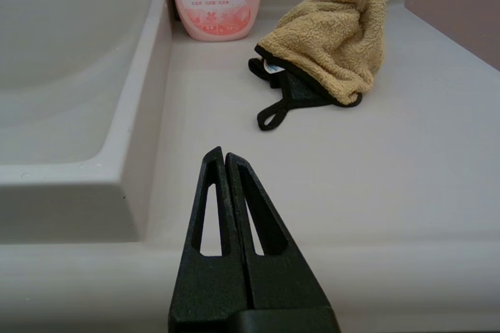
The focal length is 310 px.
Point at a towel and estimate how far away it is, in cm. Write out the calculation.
Position in the image: (323, 46)
Edge pixels: (259, 54), (383, 54)
Size in the image = 383 - 259 = 124 px
True size ≈ 12.1 cm
Distance = focal length · true size / size in the image = 310 · 12.1 / 124 = 30.2 cm
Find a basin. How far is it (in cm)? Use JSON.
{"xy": [44, 68], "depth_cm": 40.5}
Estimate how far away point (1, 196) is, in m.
0.17
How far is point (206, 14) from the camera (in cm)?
40.2
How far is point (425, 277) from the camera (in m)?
0.18
